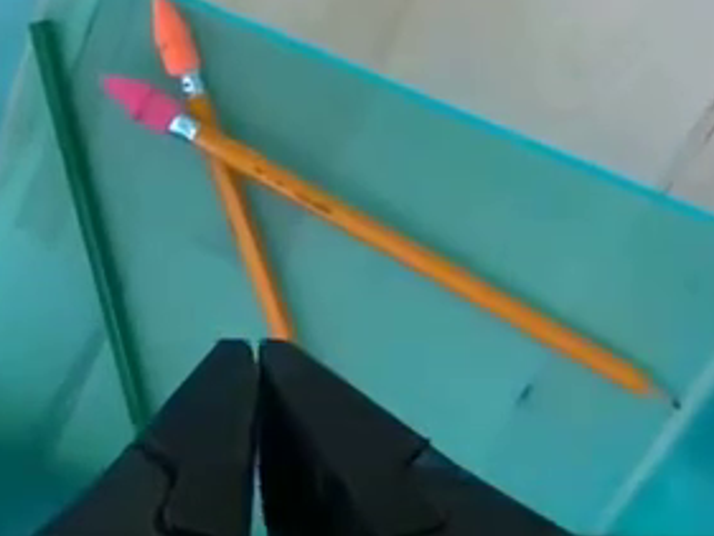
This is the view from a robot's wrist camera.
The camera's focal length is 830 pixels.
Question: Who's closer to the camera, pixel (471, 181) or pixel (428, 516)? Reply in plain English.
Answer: Should be pixel (428, 516).

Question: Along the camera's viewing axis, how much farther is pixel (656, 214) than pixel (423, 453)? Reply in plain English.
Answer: About 191 mm further away.

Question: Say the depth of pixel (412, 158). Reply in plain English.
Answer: Depth: 261 mm.

